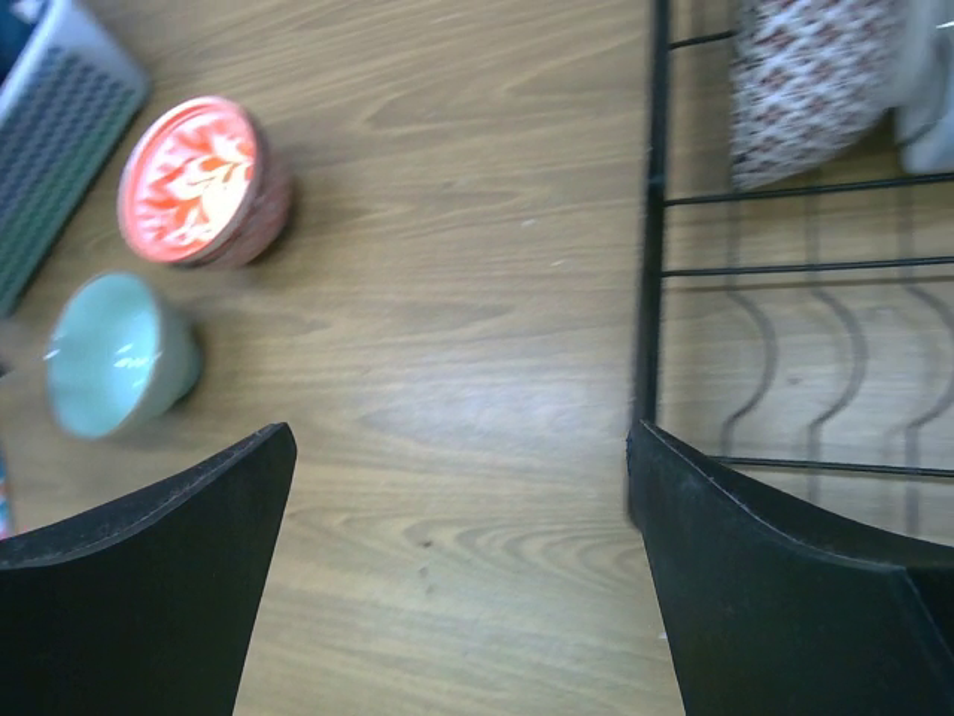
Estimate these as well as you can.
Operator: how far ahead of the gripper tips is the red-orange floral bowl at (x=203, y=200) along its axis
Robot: 0.288 metres.
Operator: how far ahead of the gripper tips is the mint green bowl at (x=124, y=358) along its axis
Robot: 0.209 metres.
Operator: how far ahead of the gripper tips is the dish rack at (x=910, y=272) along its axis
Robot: 0.122 metres.
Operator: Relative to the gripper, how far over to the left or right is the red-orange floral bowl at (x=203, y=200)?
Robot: 0.197 metres left.
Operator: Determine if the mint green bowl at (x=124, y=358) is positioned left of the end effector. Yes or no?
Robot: Yes.
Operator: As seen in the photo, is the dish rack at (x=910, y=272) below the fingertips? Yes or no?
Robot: No.
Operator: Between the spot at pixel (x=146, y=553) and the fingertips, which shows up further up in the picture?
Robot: The fingertips.
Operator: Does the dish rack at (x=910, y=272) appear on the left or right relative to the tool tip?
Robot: Right.
